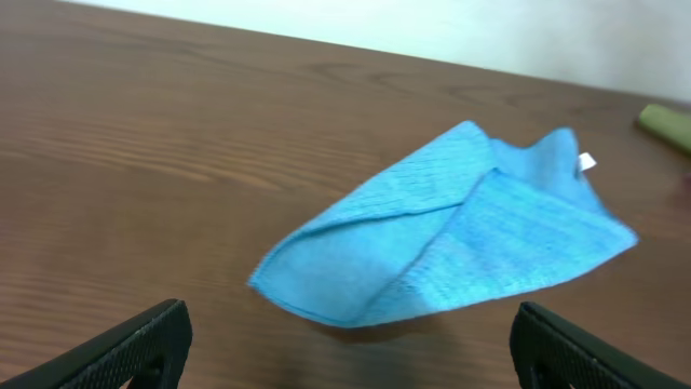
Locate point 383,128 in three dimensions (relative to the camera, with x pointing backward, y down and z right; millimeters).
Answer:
(-414, -79, 42)

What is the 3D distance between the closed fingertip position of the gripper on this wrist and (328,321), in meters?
0.147

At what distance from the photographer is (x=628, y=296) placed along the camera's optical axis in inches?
11.36

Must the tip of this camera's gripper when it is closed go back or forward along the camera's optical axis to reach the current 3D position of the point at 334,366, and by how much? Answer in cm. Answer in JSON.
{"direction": "forward", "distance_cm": 12.2}

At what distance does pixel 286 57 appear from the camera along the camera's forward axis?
508 mm

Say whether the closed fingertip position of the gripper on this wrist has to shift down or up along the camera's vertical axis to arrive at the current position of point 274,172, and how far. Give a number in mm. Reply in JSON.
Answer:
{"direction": "up", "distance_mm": 55}

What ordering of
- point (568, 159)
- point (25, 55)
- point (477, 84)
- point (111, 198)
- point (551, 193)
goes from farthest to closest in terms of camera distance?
point (477, 84)
point (25, 55)
point (568, 159)
point (551, 193)
point (111, 198)

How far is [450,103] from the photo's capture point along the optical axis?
1.584 feet

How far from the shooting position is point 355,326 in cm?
23.3

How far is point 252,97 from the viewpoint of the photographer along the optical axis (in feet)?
1.374

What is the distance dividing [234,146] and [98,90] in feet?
0.593

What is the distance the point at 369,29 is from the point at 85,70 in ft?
1.324

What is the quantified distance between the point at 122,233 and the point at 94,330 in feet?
0.245

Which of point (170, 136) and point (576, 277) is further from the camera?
point (170, 136)

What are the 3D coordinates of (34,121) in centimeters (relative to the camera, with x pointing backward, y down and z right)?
(-33.5, -7.1, -30.3)

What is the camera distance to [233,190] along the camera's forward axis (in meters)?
0.309

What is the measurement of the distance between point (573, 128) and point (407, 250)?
1.186ft

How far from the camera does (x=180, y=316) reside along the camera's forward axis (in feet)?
0.301

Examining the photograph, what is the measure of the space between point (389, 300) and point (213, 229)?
5.76 inches

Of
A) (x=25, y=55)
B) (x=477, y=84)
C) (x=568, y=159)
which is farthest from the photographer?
(x=477, y=84)

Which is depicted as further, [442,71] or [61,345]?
[442,71]

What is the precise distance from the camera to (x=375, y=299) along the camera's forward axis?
0.809ft

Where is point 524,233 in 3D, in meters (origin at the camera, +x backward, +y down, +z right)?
(-0.299, 0.033, 0.151)

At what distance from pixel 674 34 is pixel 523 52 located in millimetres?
237

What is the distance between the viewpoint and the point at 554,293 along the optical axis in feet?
0.919

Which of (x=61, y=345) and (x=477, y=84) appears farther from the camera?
(x=477, y=84)

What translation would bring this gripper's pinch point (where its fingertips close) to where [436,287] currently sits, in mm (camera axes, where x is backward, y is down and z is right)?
(-155, 33, 64)
